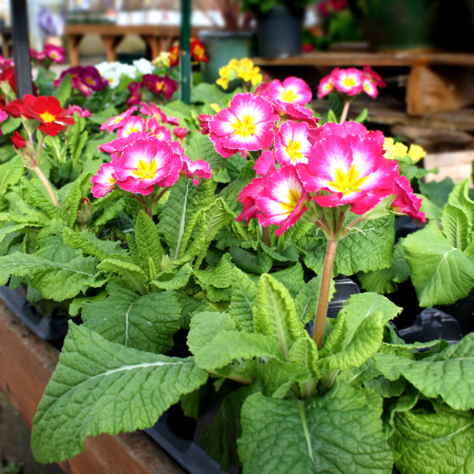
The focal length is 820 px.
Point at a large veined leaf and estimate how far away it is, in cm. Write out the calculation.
Position in the image: (105, 392)
Opposite edges: (33, 422), (191, 358)
Apparent size = sqrt((191 - 33)^2 + (422 - 358)^2) = 170 px
True size: about 11.2 cm
Depth = focal length * true size / apparent size = 820 * 11.2 / 170 = 54.0 cm
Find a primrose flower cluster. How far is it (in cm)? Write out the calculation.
Position in the image: (307, 158)
Opposite edges: (214, 117), (423, 214)
Apparent size = sqrt((423 - 214)^2 + (214 - 117)^2) = 230 px
True size: about 14.9 cm
Depth = focal length * true size / apparent size = 820 * 14.9 / 230 = 53.1 cm
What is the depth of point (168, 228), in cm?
65.6
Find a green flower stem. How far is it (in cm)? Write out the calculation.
Position in the image: (324, 293)
Opposite edges: (318, 348), (332, 237)
Apparent size = sqrt((332 - 318)^2 + (348 - 237)^2) = 112 px
True size: about 7.4 cm
Depth = focal length * true size / apparent size = 820 * 7.4 / 112 = 54.2 cm
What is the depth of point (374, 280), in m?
0.67
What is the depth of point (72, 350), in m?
0.55
